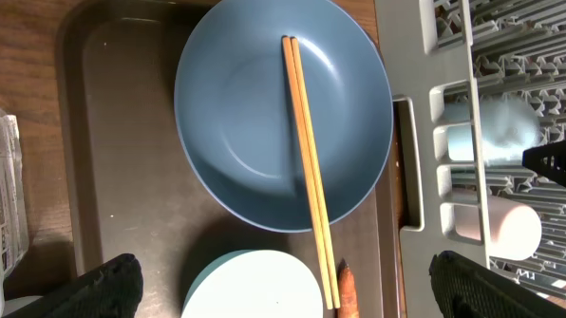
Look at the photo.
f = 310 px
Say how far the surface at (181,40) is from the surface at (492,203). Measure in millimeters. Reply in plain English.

The vector from the surface at (181,40) to the surface at (492,203) has a length of 340 mm.

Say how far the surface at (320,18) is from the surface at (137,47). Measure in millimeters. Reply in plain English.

The vector from the surface at (320,18) to the surface at (137,47) has a length of 158 mm.

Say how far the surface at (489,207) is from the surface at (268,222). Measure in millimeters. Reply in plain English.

The vector from the surface at (489,207) to the surface at (268,222) has a length of 232 mm.

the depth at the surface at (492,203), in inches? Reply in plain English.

Seen from the camera, the surface at (492,203) lies at a depth of 12.4 in.

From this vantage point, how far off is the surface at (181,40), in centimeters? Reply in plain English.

The surface at (181,40) lies at roughly 25.9 cm from the camera.

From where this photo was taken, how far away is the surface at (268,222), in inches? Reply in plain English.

Seen from the camera, the surface at (268,222) lies at a depth of 9.8 in.

